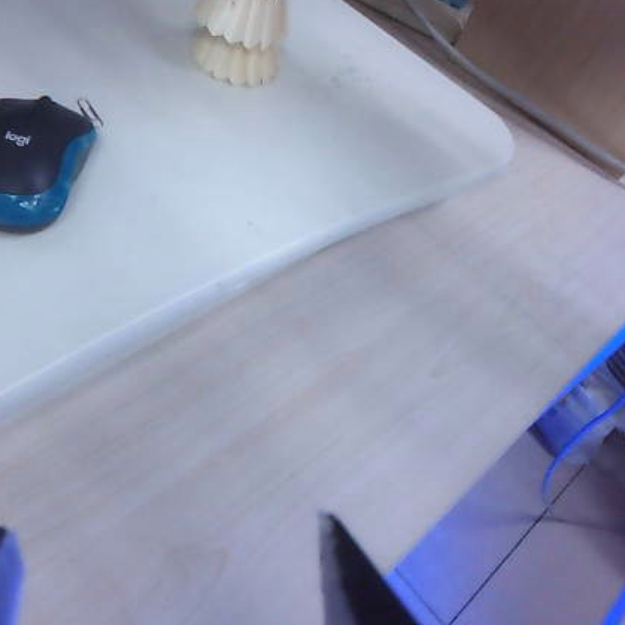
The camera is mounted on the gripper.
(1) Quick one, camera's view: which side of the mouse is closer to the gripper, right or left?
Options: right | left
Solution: right
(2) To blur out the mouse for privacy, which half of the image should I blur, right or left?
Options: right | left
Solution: left
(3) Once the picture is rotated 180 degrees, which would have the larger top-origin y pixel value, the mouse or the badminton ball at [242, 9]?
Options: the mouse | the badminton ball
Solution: the badminton ball
